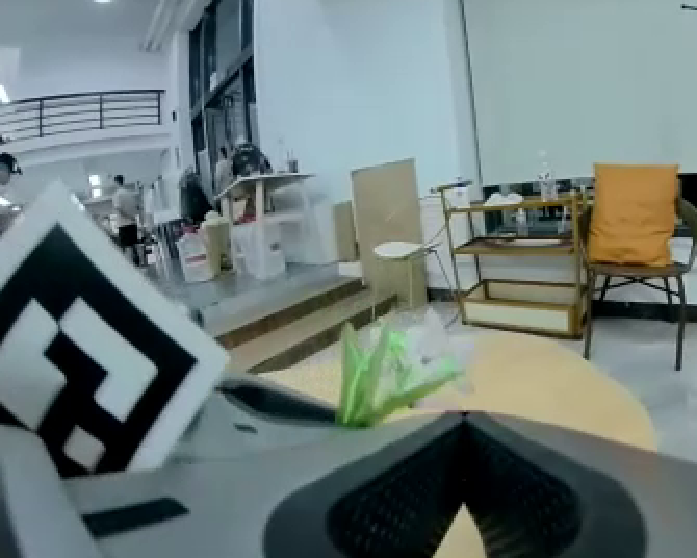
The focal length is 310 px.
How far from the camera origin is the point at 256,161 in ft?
9.32

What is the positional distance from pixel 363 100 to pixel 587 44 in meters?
1.59

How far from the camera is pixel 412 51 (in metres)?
1.77

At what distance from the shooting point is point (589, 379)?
0.38 m

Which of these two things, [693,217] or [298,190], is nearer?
[693,217]

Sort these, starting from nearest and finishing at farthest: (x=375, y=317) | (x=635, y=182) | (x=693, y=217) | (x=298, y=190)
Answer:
(x=693, y=217), (x=635, y=182), (x=375, y=317), (x=298, y=190)

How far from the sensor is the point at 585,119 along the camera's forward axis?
49.15 inches

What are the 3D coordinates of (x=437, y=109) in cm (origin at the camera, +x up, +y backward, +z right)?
(106.1, -175.7, 50.1)

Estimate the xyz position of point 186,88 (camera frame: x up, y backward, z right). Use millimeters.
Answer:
(3667, -5954, -3519)

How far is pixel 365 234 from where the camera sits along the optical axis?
249.5 cm

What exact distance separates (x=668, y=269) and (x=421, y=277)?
1568 mm

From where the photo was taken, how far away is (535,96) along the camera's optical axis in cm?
142.9

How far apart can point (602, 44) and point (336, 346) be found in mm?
2280

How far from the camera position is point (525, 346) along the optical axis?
1.760 ft

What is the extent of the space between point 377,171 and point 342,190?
1.480 ft

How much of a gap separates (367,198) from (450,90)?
1.01 meters

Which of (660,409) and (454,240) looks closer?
(660,409)

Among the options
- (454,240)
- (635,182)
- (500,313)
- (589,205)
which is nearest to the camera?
(635,182)

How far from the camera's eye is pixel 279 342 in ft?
6.03

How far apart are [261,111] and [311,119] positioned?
0.98 m

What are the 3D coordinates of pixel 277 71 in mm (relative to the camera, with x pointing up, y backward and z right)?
(2028, -2957, -829)

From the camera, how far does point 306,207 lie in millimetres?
2645
